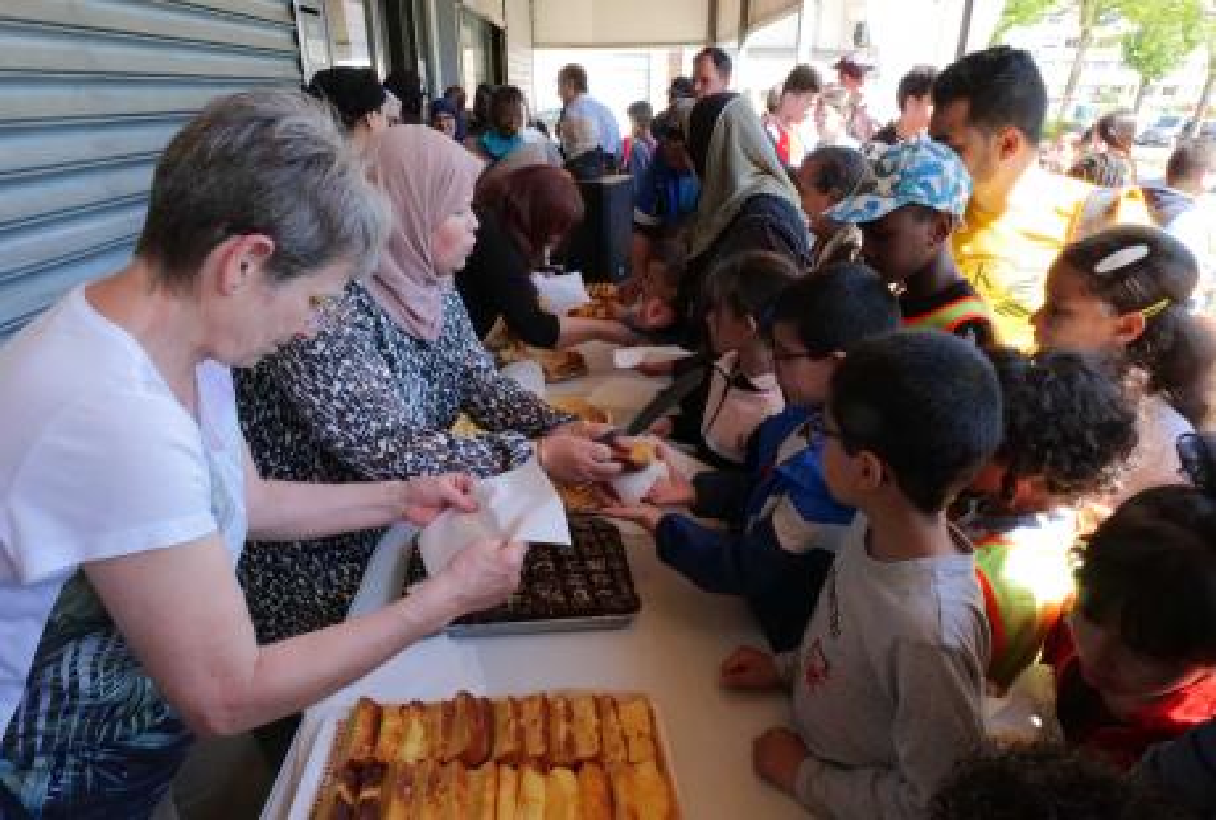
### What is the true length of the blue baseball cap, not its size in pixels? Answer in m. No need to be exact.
0.3

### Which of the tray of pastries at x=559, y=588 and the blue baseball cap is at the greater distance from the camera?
blue baseball cap

